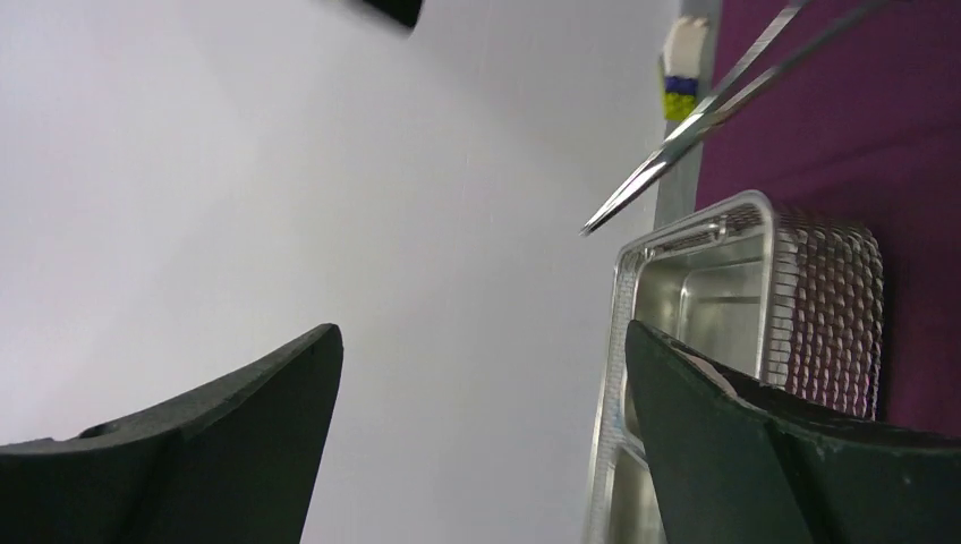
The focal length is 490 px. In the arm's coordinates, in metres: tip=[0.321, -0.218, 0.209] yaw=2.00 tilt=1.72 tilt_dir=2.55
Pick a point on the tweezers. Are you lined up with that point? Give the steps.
Tweezers: pixel (715, 108)
Where the gripper would land if lowered vertically: right of the image
Offset right in the image ≈ 0.221 m (measured parallel to the ground, though from here the point appears left of the landing spot)
Offset up in the image ≈ 0.232 m
Image right, in the arm's axes = (cos(yaw), sin(yaw)) = (cos(2.00), sin(2.00)) = (-0.416, 0.909)
Image up, in the arm's axes = (-sin(yaw), cos(yaw)) = (-0.909, -0.416)
Move = offset right × image right + offset up × image up = 0.221 × (-0.416, 0.909) + 0.232 × (-0.909, -0.416) = (-0.303, 0.104) m
Goal = tip + move = (0.321, -0.218) + (-0.303, 0.104) = (0.018, -0.114) m
Distance to move = √((-0.303)² + 0.104²) = 0.320 m
Lined up (within 0.02 m)? 0.320 ≥ 0.02, so no
